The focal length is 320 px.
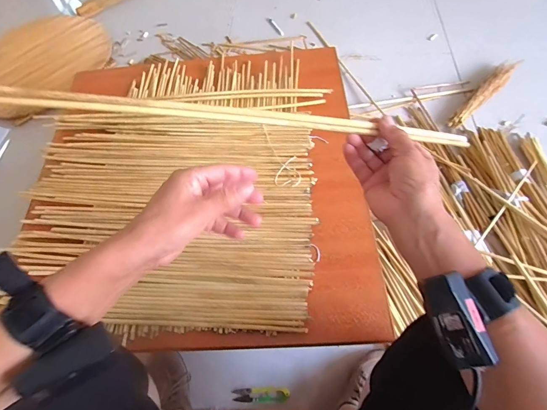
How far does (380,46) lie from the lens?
121.2 centimetres

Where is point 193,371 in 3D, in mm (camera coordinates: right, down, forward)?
(-177, 367, 697)

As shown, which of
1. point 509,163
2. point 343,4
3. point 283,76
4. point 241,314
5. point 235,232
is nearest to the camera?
point 235,232

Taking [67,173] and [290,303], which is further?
[67,173]

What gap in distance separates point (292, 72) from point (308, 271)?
1.631 feet

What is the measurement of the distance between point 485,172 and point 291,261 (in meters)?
0.680

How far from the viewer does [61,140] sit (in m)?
0.752

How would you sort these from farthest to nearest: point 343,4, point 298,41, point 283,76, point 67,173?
1. point 343,4
2. point 298,41
3. point 283,76
4. point 67,173

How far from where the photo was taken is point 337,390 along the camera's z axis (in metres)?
0.676

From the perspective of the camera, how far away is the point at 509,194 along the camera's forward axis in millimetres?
858

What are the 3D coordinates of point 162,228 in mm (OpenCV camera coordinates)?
(-101, 22, 285)

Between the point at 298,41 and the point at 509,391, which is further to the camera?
the point at 298,41

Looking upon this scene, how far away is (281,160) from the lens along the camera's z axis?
0.658 m

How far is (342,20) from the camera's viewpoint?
1.283 m

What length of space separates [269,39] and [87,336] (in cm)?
124.9

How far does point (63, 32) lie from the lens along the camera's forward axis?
132.0 centimetres

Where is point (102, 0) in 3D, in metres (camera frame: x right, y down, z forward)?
(-0.783, -0.930, 1.407)

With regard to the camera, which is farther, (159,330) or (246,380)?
(246,380)

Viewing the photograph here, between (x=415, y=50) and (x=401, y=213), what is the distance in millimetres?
1100

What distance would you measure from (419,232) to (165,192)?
0.813ft

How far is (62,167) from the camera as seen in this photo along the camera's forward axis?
2.242 ft

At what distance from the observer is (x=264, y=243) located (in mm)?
583

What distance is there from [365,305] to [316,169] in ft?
0.899
